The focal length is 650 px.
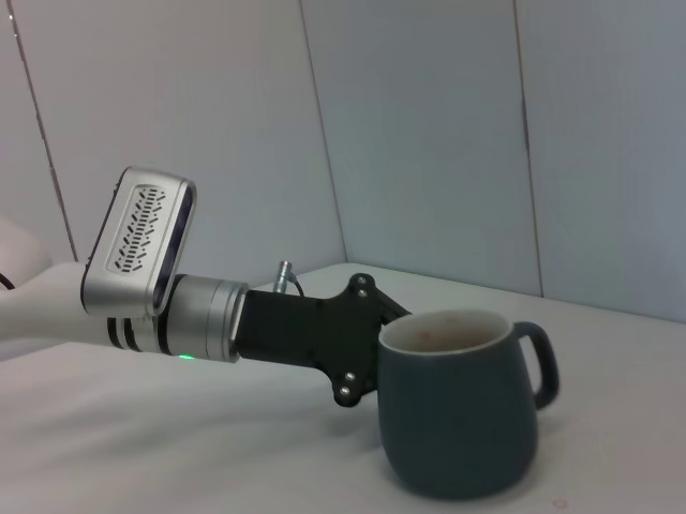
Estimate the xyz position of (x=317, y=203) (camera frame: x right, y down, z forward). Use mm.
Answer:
(-51, -86, 1014)

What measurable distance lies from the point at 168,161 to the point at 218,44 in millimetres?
182

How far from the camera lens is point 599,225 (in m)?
0.611

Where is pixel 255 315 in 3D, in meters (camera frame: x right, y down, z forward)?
(-0.064, 0.039, 0.439)

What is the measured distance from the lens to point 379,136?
0.885 m

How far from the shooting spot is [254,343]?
1.421 ft

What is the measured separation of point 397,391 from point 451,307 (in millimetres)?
352

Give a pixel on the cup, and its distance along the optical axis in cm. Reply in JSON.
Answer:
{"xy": [461, 422], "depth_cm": 35.3}

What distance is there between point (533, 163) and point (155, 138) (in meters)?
0.508

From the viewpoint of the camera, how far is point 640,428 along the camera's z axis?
41.1 centimetres

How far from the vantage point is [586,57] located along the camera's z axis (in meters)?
0.585

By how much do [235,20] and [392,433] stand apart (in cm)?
73.5

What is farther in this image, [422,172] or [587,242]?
[422,172]

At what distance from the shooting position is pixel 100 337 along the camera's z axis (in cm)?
44.5

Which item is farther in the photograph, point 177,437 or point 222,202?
point 222,202

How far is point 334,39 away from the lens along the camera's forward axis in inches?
36.54

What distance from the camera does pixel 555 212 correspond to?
2.139 feet

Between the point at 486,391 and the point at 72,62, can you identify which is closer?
the point at 486,391
